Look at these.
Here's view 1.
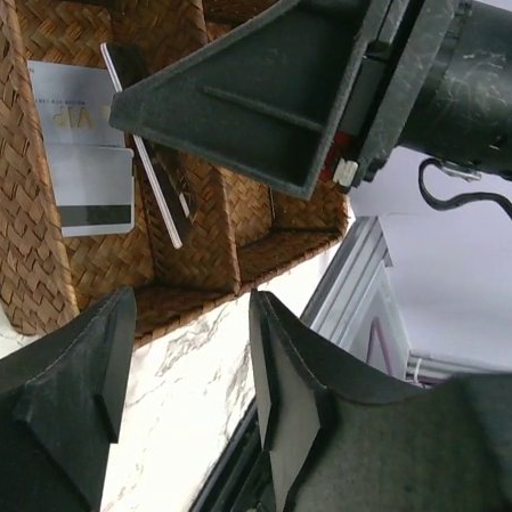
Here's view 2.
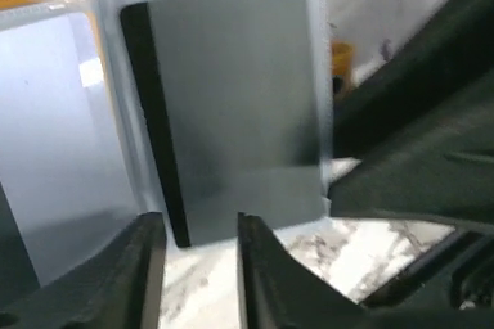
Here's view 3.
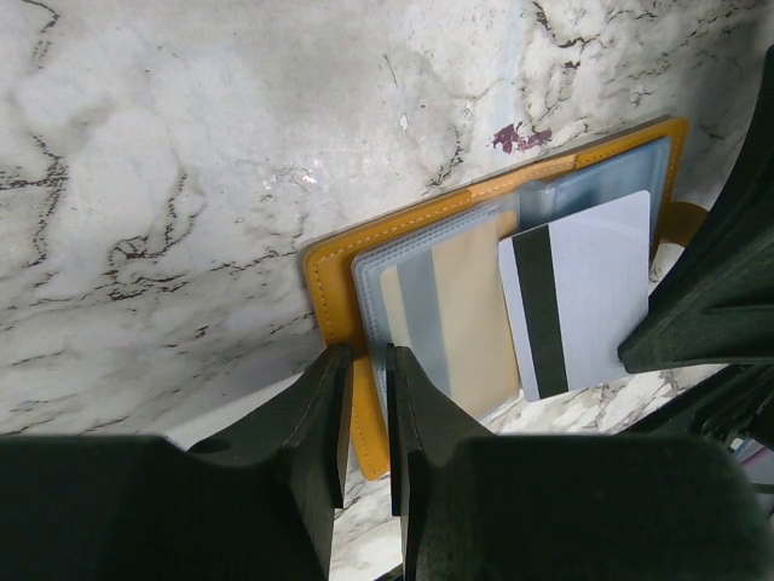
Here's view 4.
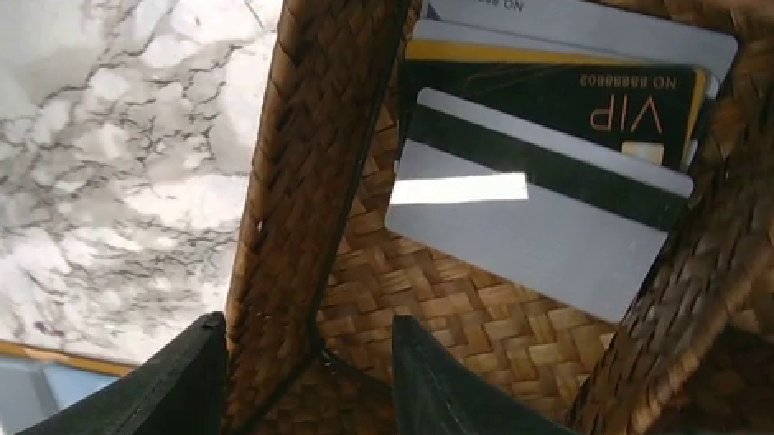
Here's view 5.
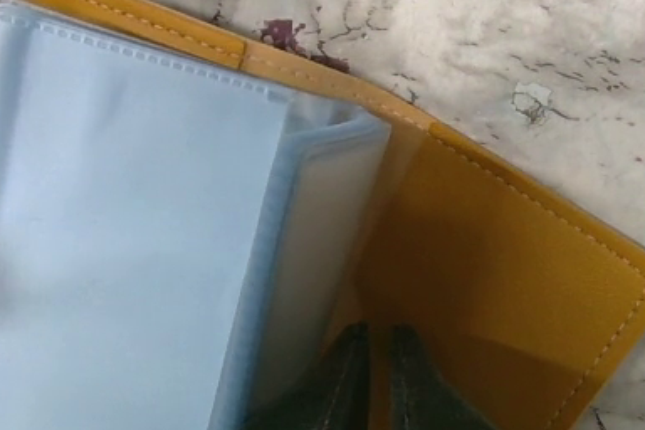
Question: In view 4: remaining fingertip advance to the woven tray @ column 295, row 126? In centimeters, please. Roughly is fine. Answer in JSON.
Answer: {"value_cm": 5}

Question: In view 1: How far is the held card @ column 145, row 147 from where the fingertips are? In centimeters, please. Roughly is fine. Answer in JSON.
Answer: {"value_cm": 7}

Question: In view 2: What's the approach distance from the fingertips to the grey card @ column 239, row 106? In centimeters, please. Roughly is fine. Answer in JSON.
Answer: {"value_cm": 3}

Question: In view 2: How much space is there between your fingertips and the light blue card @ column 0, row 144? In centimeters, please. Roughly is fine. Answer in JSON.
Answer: {"value_cm": 6}

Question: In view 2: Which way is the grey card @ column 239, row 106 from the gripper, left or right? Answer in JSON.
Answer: {"value": "right"}

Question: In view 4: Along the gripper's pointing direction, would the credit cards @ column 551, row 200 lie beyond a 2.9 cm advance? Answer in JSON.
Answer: {"value": true}

